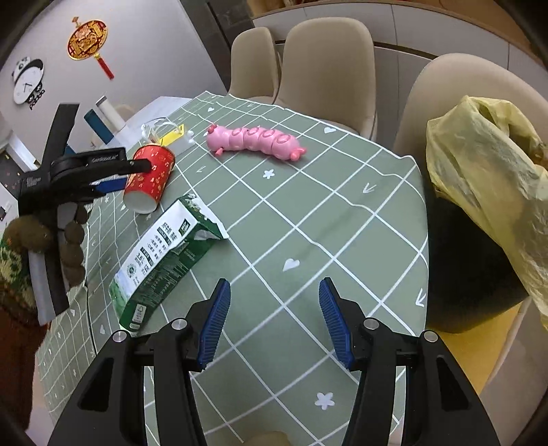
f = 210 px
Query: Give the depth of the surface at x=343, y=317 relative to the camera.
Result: 8.2cm from the camera.
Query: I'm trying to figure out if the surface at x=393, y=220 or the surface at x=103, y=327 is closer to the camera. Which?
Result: the surface at x=393, y=220
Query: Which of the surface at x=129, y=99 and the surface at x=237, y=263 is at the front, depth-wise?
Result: It looks like the surface at x=237, y=263 is nearer.
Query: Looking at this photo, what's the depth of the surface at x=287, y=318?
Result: About 14.4cm from the camera.
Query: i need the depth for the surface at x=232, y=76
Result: The camera is 106.6cm from the surface at x=232, y=76.
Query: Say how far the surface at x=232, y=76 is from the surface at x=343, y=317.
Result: My estimate is 144.3cm.
